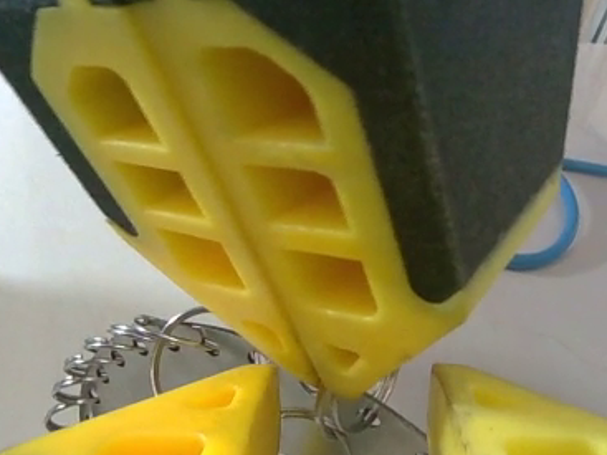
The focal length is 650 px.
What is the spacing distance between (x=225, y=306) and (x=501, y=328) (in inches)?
11.74

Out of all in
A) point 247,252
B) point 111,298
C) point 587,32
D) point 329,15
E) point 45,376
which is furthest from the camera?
point 587,32

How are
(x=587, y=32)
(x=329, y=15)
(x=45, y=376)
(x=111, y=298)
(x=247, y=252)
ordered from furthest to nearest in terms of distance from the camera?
(x=587, y=32) → (x=111, y=298) → (x=45, y=376) → (x=247, y=252) → (x=329, y=15)

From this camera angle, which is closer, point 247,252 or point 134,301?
point 247,252

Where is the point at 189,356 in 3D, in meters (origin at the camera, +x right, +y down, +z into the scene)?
(-0.023, 0.025, 0.135)

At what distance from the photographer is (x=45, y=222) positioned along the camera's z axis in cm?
35.9

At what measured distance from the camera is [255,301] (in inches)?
3.06

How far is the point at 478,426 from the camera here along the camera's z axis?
7.3 centimetres

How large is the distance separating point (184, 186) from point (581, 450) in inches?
2.04

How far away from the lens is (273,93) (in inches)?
2.23

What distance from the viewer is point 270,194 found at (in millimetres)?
62

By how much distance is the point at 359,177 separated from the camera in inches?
2.07

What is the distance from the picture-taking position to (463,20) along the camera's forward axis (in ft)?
0.16

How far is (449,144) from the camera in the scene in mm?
51

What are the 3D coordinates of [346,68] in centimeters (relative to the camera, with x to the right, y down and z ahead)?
(0.3, -1.1, 4.6)

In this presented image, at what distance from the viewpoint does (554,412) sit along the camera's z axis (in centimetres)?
7.6

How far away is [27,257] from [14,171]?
0.234ft

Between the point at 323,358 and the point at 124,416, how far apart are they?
2.4 cm

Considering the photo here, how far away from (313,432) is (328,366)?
4.2cm

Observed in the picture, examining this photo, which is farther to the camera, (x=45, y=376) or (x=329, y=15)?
(x=45, y=376)

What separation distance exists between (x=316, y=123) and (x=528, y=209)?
31 millimetres

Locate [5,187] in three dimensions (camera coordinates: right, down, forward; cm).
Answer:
(-16.7, -2.3, 37.4)

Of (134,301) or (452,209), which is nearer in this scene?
(452,209)
